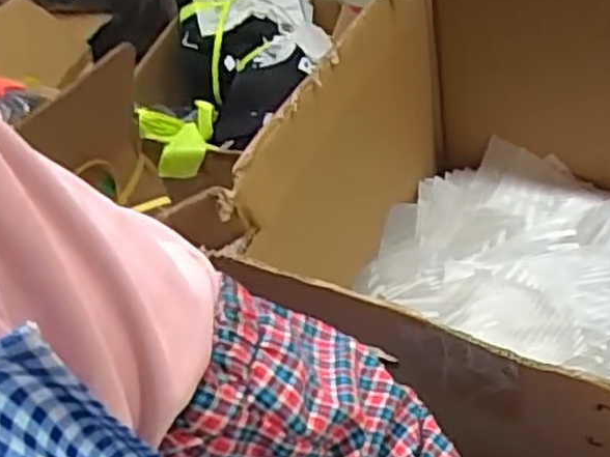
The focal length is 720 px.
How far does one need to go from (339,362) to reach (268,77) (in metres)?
1.232

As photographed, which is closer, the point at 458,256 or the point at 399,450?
the point at 399,450

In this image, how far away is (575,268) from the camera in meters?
0.685

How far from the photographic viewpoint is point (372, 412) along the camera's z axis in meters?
0.308

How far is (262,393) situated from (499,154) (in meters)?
0.580

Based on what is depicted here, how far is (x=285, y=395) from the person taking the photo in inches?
10.71

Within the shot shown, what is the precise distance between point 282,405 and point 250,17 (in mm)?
1444

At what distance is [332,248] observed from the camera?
26.65 inches

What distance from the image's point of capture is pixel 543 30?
66.3 centimetres

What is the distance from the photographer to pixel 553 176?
76.2 cm

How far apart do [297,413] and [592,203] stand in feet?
1.863

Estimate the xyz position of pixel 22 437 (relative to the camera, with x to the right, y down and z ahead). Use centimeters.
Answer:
(-6.8, 5.3, 19.8)

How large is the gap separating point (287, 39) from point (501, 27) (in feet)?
2.838

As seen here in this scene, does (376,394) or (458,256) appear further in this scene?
(458,256)

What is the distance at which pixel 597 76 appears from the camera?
685mm

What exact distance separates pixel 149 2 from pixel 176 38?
0.213 m

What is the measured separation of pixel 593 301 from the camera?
0.661 m

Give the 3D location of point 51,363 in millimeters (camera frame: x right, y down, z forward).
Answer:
(-61, 34, 196)

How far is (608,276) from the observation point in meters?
0.677

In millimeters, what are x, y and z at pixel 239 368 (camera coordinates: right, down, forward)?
(-22, 52, 271)
